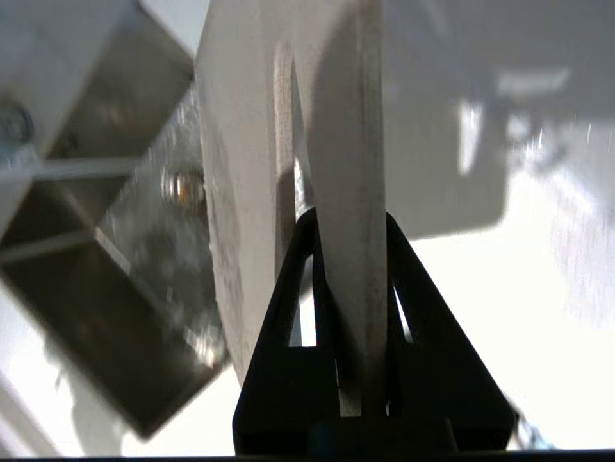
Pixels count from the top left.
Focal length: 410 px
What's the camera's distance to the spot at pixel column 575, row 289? ~396 mm
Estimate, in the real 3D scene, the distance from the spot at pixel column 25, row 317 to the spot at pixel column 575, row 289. ~822 mm
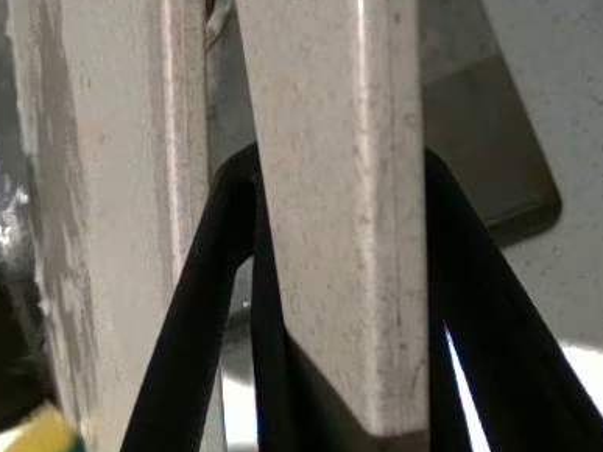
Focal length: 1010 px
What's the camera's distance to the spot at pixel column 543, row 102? ~496 mm
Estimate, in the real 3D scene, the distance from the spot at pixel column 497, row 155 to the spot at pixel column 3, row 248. ~533 mm
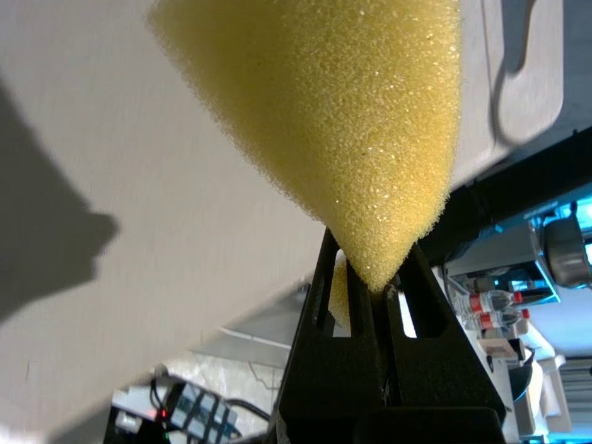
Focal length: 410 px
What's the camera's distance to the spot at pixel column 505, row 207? ~460 mm
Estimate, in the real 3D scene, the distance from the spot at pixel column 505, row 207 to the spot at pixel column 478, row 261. ~813 mm
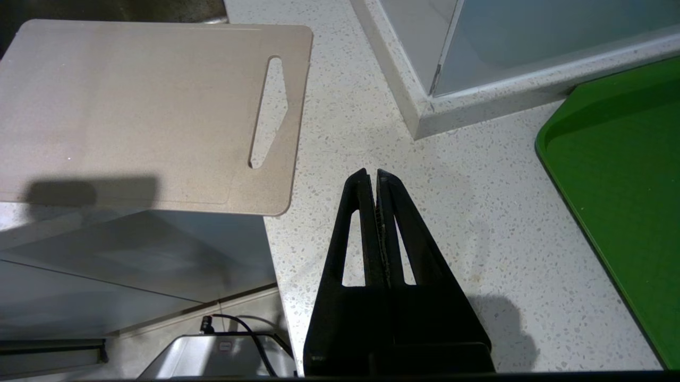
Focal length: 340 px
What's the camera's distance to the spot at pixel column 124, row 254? ~504 mm
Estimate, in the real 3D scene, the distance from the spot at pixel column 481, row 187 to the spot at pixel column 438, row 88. ~111 mm
